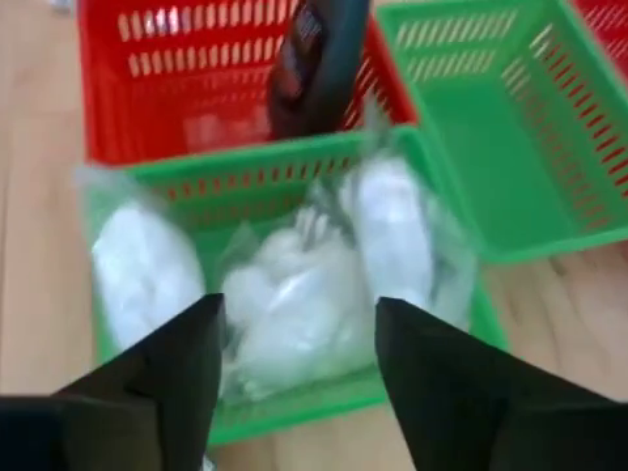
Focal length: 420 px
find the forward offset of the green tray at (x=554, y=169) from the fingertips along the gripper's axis 15.6 cm in the pointing direction.
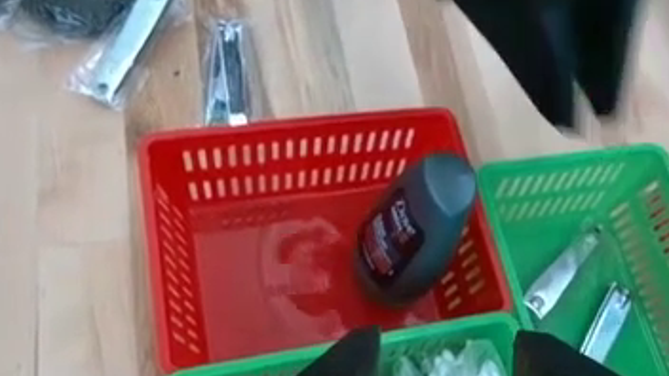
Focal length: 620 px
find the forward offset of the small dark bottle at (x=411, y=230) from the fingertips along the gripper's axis 13.7 cm in the pointing direction.
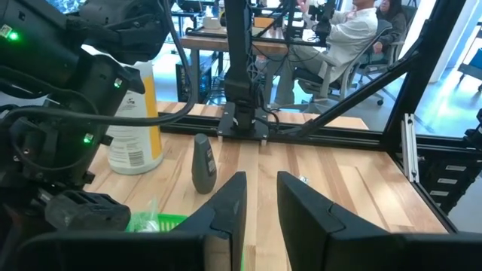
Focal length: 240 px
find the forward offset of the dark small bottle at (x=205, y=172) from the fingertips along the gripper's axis 27.3 cm in the pointing direction.
